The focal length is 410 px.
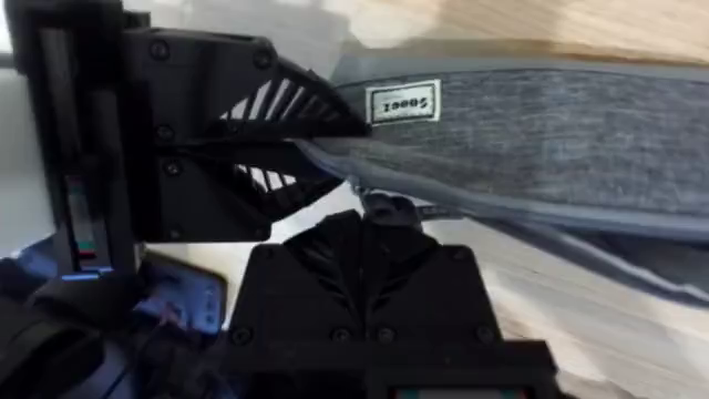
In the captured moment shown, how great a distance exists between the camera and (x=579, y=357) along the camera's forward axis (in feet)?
1.013

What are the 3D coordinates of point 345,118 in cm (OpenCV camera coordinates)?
(-0.6, -3.5, 18.7)

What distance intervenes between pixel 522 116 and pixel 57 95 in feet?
0.569

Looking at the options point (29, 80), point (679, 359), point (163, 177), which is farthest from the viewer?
point (679, 359)

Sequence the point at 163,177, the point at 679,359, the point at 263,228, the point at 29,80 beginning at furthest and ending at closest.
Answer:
the point at 679,359, the point at 263,228, the point at 163,177, the point at 29,80

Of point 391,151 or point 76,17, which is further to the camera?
point 391,151

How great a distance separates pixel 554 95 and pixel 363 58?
0.308 feet

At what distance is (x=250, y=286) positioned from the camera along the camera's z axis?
5.21 inches

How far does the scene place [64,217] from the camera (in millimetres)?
144

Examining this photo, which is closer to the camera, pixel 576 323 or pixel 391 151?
pixel 391 151

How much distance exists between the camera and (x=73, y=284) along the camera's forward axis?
12.23 inches

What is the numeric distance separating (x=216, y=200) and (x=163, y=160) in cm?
2.6

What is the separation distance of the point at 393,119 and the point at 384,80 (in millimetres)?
21

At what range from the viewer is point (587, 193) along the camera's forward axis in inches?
5.89

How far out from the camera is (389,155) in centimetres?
18.3

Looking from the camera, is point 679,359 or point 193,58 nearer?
point 193,58

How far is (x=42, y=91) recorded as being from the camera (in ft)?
0.417

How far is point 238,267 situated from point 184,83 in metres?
0.224

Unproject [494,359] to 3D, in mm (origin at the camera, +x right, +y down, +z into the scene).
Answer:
(33, 41, 99)

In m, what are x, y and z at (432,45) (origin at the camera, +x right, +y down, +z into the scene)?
(0.040, -0.081, 0.222)

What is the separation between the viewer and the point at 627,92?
6.76 inches

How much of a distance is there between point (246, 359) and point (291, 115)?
0.106 m

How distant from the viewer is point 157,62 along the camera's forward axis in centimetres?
14.2
